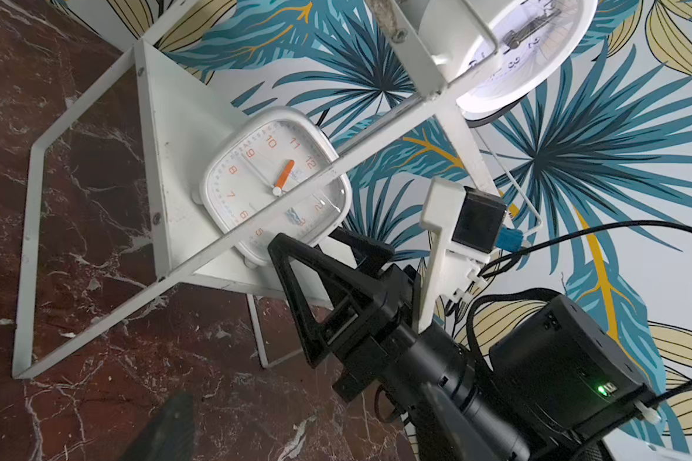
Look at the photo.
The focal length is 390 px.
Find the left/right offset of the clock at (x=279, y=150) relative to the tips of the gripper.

Left 1.6 centimeters.

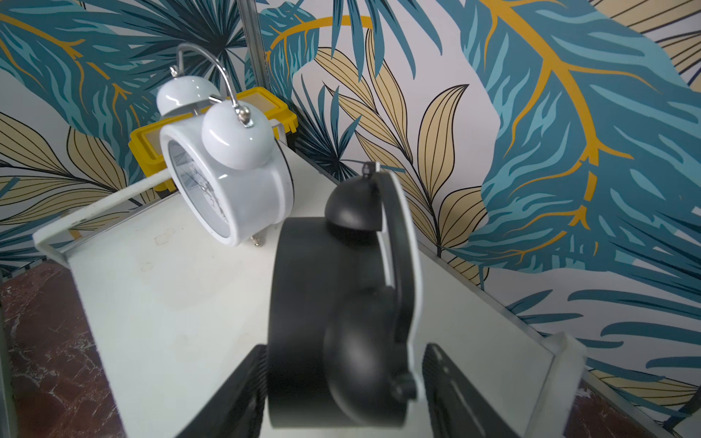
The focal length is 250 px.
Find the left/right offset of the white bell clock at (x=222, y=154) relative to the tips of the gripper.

Left 6.3 centimeters.

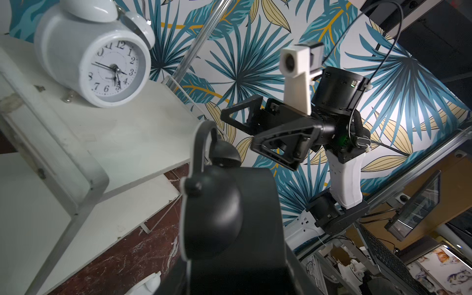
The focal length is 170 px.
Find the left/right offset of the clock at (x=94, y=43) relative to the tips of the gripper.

Left 11.8 centimeters.

